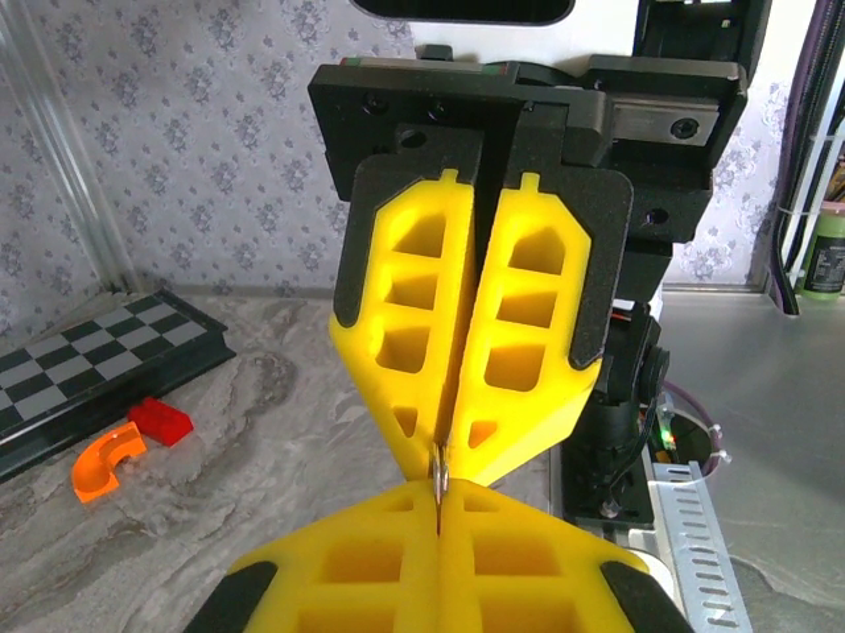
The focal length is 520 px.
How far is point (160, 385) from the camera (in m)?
0.587
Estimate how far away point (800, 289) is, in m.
0.664
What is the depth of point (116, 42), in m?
0.699
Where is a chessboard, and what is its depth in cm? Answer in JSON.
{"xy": [71, 383], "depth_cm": 55.7}
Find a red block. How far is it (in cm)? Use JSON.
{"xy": [163, 422], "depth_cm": 52.4}
